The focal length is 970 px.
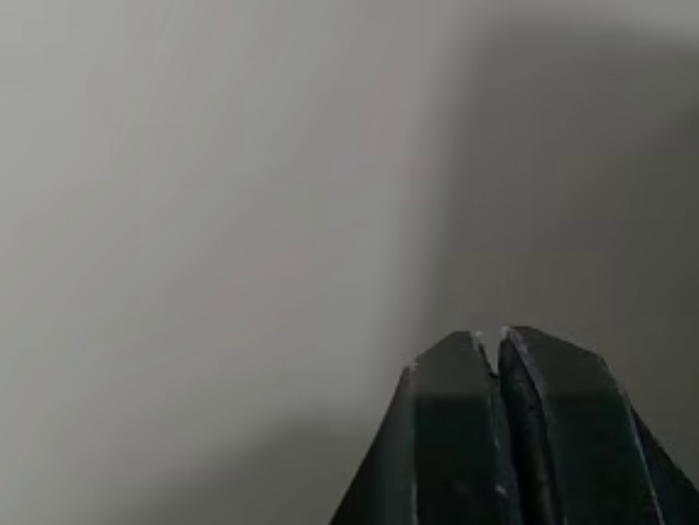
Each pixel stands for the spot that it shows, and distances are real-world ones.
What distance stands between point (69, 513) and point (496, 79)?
3.16 inches

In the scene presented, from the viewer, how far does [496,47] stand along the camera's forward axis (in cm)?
14.0

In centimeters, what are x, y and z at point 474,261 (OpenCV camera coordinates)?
(1.6, 0.0, 12.4)

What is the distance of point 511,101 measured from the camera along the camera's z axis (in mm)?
136

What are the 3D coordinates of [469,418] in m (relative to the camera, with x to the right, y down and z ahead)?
(0.009, 0.012, 0.073)

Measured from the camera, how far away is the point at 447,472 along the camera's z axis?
0.222 ft

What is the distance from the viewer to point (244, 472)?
10.8cm

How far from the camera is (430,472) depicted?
0.222 feet

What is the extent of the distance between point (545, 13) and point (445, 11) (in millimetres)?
15

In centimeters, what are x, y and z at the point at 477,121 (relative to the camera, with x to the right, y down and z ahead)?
(1.8, -2.0, 13.4)

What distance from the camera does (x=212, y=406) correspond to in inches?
4.40

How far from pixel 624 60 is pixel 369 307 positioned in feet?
0.180

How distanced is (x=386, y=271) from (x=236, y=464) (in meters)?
0.031

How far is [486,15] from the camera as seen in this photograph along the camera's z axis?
5.59 inches

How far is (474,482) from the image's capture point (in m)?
0.067

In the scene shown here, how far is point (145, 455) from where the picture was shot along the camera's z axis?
10.8cm

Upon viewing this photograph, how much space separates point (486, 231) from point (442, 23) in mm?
34
